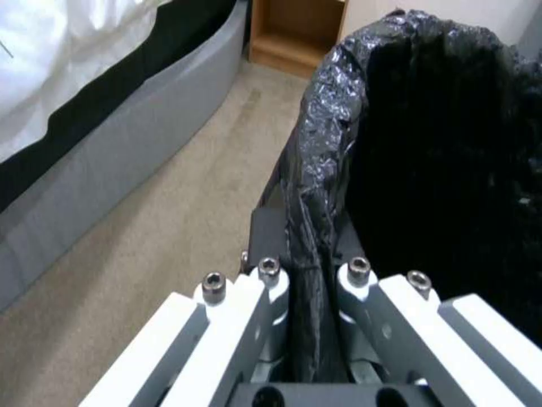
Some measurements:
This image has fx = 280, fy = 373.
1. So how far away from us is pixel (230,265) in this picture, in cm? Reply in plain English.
Pixel (230,265) has a depth from the camera of 63.4 centimeters.
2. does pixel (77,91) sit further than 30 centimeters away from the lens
Yes.
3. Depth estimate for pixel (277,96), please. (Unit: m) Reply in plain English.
Pixel (277,96) lies at roughly 1.148 meters from the camera.
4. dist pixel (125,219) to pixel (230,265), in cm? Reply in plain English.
The distance separating pixel (125,219) and pixel (230,265) is roughly 27.4 centimeters.
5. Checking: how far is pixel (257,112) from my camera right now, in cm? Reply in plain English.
Looking through the camera, pixel (257,112) is about 105.1 centimeters away.
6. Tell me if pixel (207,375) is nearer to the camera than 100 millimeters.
Yes.
